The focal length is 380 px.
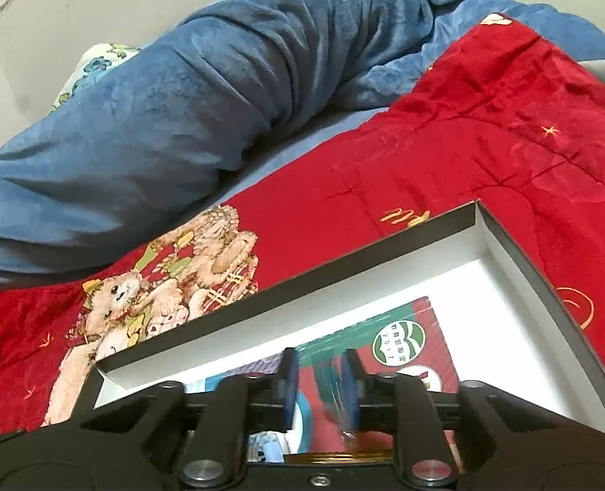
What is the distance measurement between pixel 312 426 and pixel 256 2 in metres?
0.59

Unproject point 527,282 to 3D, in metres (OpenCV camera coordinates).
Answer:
(0.107, 0.017, 0.162)

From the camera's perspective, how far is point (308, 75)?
60.5cm

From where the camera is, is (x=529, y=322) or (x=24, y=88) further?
(x=24, y=88)

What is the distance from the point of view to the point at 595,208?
0.20 m

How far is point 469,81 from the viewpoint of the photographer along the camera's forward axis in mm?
435

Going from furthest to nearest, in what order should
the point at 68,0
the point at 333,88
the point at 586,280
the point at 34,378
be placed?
the point at 68,0 → the point at 333,88 → the point at 34,378 → the point at 586,280

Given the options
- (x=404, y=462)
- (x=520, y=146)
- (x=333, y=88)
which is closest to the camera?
(x=404, y=462)

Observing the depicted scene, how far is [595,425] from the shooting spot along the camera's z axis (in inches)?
4.12

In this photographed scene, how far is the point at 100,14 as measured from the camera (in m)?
0.95

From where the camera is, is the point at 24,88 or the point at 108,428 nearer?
the point at 108,428

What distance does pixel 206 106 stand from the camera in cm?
55.1

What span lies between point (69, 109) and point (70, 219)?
0.591 ft

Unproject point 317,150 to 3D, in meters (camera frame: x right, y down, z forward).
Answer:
(0.020, -0.132, 0.530)

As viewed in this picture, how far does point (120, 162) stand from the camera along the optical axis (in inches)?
20.89

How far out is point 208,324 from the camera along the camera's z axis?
0.26 metres

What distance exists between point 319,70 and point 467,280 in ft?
1.66

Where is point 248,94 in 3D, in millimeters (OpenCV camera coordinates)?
(-86, -237, 575)

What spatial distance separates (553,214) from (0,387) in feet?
2.23

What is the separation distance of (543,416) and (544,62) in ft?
1.52

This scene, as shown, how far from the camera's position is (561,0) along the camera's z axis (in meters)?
0.77

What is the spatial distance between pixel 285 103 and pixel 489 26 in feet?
1.15
